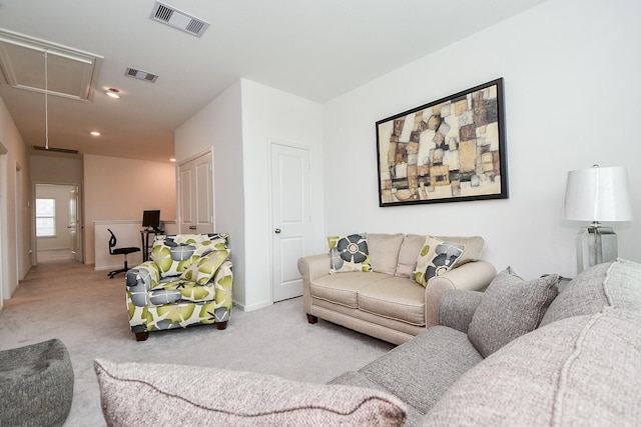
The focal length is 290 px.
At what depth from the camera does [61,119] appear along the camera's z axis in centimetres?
448

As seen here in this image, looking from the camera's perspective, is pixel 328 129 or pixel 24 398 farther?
pixel 328 129

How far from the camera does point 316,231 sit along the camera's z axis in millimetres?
4129

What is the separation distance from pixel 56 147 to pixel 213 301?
6.08 m

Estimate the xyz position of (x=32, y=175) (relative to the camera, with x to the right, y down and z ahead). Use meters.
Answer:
(-6.73, -0.89, 6.75)

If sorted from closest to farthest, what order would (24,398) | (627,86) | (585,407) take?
(585,407) → (24,398) → (627,86)

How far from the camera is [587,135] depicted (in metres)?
2.08

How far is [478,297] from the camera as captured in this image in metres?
1.55

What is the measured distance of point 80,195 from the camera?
7.18 meters

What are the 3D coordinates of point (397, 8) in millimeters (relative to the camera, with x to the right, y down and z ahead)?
(612, -1639, 2303)

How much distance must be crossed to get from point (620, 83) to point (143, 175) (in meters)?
8.47

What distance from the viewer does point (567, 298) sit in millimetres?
910

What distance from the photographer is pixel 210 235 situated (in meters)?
3.43

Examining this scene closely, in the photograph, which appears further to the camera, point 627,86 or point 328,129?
point 328,129

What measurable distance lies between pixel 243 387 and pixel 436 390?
92 cm

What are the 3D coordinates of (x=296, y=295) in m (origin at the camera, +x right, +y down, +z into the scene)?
(-0.32, 1.10, 3.87)

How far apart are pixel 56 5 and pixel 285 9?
1731mm

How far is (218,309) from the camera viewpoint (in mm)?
2725

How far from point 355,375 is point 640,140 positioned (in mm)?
2380

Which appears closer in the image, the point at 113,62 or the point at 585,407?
the point at 585,407

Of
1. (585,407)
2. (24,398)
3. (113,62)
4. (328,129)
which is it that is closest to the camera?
(585,407)

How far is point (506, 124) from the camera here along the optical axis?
2461 mm

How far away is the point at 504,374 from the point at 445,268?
6.72ft
